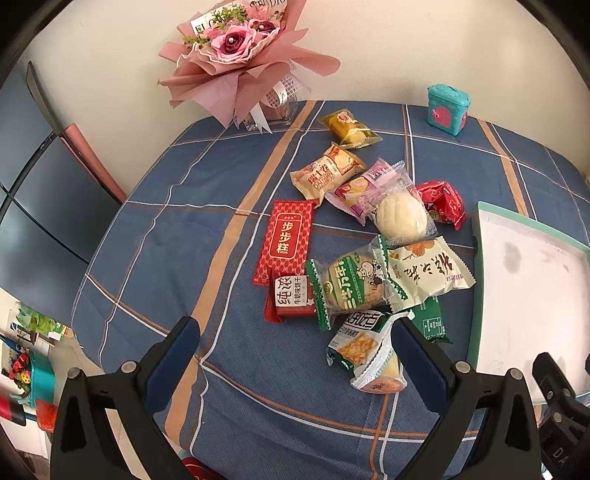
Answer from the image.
Input: Work out which of the blue plaid tablecloth at <176, 222> and the red pouch at <442, 201> is closer to the camera. Answer in a sentence.
Output: Between the blue plaid tablecloth at <176, 222> and the red pouch at <442, 201>, the one more in the foreground is the red pouch.
Input: Distance of the small red-and-white packet at <291, 297> relative to the round green-edged biscuit pack at <350, 284> in inches? Answer in a sentence.
Output: Measured point to point, the round green-edged biscuit pack at <350, 284> and the small red-and-white packet at <291, 297> are 2.4 in apart.
Input: Check whether the distance from the camera to the pale bun at <401, 216> exceeds 6 in. Answer yes or no.
Output: Yes.
Input: How far from the camera would you say pixel <195, 227> is in inches? Tell me briefly.
Output: Pixel <195, 227> lies at roughly 13.0 in from the camera.
